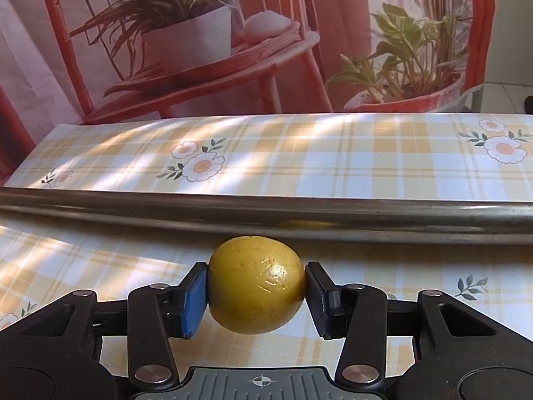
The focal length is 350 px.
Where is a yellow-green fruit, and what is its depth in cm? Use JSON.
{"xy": [256, 276], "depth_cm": 12.7}
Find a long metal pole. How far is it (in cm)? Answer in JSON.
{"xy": [392, 221], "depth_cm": 19.5}
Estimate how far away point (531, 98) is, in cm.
95.4
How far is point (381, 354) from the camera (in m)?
0.064
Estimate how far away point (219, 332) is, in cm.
19.8
